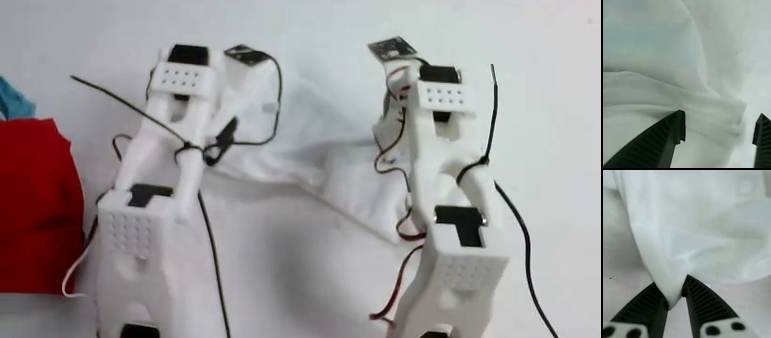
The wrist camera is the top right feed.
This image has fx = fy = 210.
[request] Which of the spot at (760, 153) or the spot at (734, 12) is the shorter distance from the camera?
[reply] The spot at (760, 153).
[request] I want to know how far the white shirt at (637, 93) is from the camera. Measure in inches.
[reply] Around 5.5 in.
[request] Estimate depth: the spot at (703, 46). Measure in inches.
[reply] Around 5.1 in.
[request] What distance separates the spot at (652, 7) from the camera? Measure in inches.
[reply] Around 4.9 in.
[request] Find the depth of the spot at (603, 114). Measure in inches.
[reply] Around 5.8 in.
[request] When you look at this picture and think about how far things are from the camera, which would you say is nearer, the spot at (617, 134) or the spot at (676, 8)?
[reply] The spot at (676, 8).
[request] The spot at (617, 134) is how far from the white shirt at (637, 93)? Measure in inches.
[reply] Around 1.4 in.
